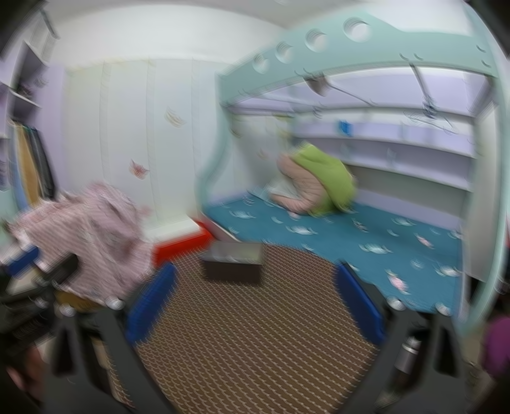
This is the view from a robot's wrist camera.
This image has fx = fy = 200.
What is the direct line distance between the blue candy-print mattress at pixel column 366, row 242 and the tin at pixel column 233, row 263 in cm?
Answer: 98
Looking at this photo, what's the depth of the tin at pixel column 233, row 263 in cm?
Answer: 42
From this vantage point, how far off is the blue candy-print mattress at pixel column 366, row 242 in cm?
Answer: 106
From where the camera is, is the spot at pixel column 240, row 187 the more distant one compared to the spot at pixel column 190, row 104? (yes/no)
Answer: Yes.
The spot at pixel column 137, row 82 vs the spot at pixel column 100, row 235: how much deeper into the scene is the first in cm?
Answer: 39
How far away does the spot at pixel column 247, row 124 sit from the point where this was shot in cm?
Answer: 181
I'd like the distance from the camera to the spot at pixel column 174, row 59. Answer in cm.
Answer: 123
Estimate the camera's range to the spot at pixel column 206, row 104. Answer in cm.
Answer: 153
